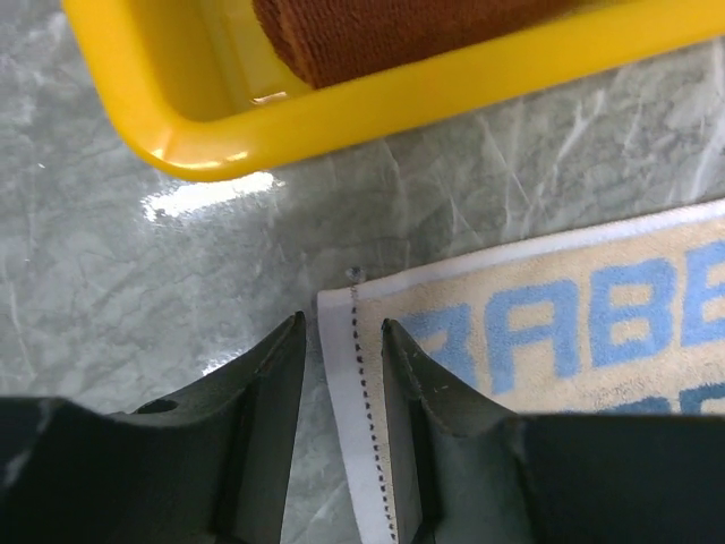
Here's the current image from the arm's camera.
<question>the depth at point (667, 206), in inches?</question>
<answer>6.6</answer>
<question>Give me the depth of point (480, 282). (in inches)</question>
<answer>6.6</answer>
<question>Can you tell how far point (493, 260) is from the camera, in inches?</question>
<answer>6.5</answer>
